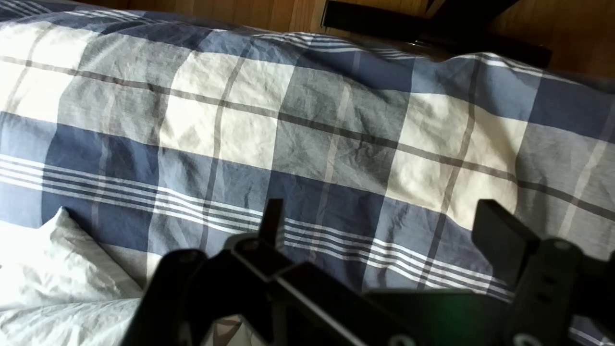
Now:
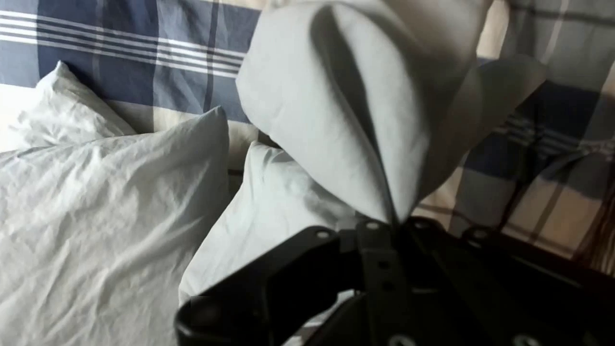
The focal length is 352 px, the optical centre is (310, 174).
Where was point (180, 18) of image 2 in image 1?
[180, 172]
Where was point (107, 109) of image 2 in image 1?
[101, 255]
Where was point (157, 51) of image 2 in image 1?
[156, 199]
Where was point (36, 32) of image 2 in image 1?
[42, 179]
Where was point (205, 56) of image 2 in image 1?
[202, 209]
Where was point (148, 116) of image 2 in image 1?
[142, 261]
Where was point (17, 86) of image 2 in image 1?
[19, 226]
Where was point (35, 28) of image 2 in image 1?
[42, 176]
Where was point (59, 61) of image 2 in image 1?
[61, 208]
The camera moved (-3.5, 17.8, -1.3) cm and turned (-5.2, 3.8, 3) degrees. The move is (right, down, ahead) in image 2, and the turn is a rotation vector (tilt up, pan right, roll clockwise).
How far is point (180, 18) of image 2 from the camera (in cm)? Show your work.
Match in image 1: (180, 172)
Lens distortion: small
Corrected for the turn = (180, 172) rotated by (5.2, -3.8, -3) degrees = (151, 147)
Shift in y = 147 - 18 = 129 px
Pixels from centre = 147 - 174 = -27 px
Depth = (focal length * move down - pixels from centre * move ahead) / shift = (352 * 17.8 - (-27) * (-1.3)) / 129 = (6265.6 - 35.1) / 129 = 6230.5 / 129 = 48.3 cm
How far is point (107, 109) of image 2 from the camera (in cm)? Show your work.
Match in image 1: (101, 255)
Lens distortion: small
Corrected for the turn = (101, 255) rotated by (5.2, -3.8, -3) degrees = (76, 236)
Shift in y = 236 - 109 = 127 px
Pixels from centre = 236 - 174 = 62 px
Depth = (focal length * move down - pixels from centre * move ahead) / shift = (352 * 17.8 - 62 * (-1.3)) / 127 = (6265.6 - (-80.6)) / 127 = 6346.2 / 127 = 50.0 cm
